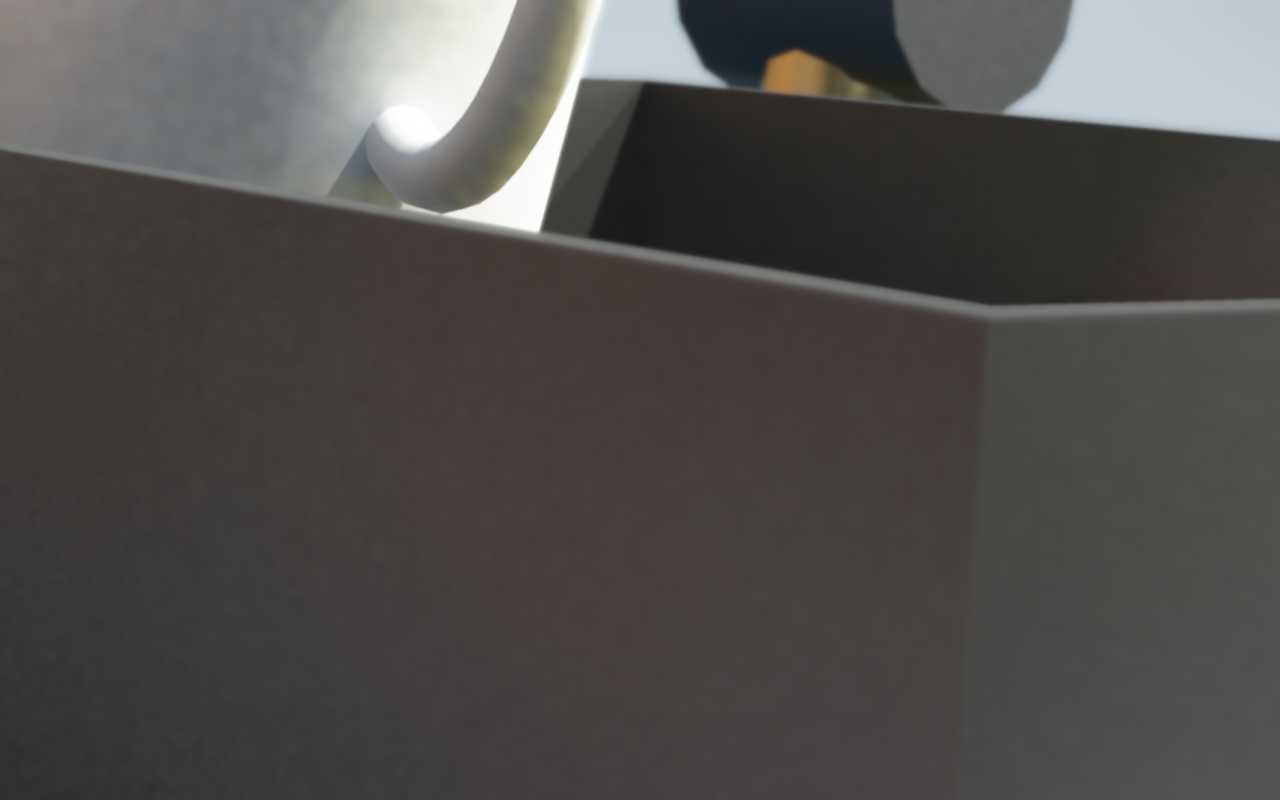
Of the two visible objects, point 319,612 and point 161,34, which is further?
point 161,34

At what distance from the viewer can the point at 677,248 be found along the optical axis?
64.2cm

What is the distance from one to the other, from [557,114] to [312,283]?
175 millimetres

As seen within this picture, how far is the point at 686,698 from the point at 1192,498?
0.130ft

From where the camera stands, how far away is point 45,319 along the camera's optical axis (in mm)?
307

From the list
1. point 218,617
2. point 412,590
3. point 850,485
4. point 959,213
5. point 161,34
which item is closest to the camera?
point 850,485

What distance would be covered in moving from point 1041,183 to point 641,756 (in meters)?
0.34

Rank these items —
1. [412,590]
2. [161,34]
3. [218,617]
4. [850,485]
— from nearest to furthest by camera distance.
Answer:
[850,485] → [412,590] → [218,617] → [161,34]

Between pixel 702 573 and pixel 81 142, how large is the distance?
21.0 centimetres

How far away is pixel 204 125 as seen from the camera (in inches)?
16.07

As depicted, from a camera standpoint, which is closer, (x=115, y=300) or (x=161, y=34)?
(x=115, y=300)

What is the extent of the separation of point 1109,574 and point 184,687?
107 mm

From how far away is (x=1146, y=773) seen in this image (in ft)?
0.70

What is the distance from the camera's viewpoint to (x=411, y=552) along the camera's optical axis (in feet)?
0.84

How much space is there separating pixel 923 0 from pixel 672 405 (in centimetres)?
60.2

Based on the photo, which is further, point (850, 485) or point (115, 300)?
point (115, 300)

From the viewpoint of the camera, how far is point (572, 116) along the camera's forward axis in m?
0.64

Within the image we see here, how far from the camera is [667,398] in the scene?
8.94 inches

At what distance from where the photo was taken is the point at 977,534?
0.663 feet

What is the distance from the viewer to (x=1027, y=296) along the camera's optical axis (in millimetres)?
561

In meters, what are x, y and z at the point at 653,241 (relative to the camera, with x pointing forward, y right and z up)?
(0.648, 0.003, 0.033)

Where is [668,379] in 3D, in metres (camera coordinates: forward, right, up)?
(0.227, 0.002, 0.001)

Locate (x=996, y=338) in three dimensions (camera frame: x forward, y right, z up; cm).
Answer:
(20.1, 2.3, 0.4)
